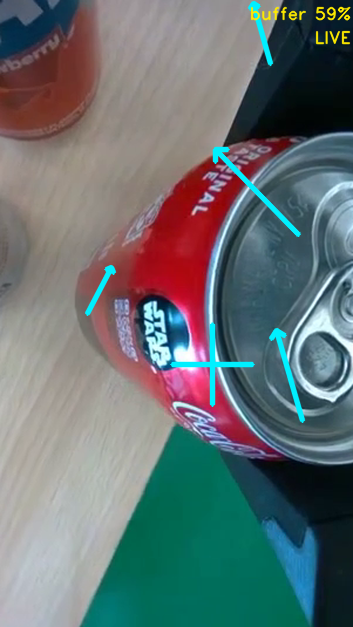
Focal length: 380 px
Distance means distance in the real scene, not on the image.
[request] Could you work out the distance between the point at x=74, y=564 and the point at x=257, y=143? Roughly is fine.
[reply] I'd say 8 inches.
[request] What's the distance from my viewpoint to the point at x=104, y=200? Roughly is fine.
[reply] 7 inches.
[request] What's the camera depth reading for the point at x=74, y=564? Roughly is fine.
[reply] About 7 inches from the camera.
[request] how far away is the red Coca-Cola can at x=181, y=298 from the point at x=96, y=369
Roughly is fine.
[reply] Around 5 inches, point to point.
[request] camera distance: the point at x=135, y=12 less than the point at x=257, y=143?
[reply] No
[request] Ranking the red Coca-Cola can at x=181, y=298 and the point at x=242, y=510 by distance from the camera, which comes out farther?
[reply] The farther one is the point at x=242, y=510.
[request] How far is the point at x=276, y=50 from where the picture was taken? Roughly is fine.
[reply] 3 inches, roughly.
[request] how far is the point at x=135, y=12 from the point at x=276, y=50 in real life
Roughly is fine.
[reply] That's roughly 6 inches.
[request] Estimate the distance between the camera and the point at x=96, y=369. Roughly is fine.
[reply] Roughly 7 inches from the viewpoint.
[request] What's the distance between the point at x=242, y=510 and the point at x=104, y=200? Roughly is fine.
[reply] 8 inches
